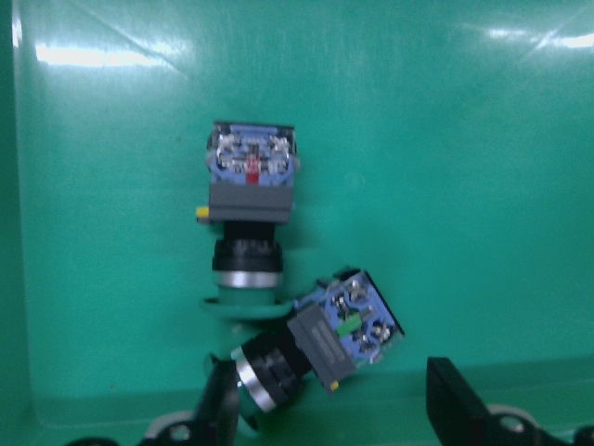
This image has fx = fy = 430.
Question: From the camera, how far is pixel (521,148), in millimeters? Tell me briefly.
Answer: From the lens, pixel (521,148) is about 211 mm away.

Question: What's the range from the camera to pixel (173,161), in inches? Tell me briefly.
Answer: In camera coordinates, pixel (173,161) has a depth of 7.6 in.

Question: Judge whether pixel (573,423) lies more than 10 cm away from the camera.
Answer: yes

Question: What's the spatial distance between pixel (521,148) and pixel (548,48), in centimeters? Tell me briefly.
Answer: Pixel (548,48) lies at a distance from pixel (521,148) of about 5.1 cm.

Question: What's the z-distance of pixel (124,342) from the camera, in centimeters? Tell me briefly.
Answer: Pixel (124,342) sits 19.2 cm from the camera.

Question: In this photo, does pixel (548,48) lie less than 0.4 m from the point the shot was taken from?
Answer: yes

